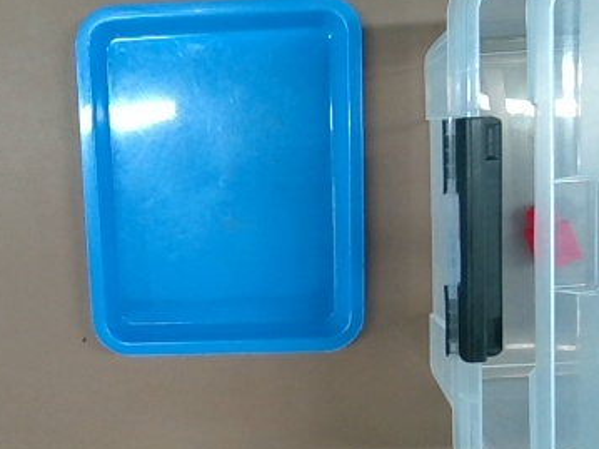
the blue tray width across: 26.4 cm
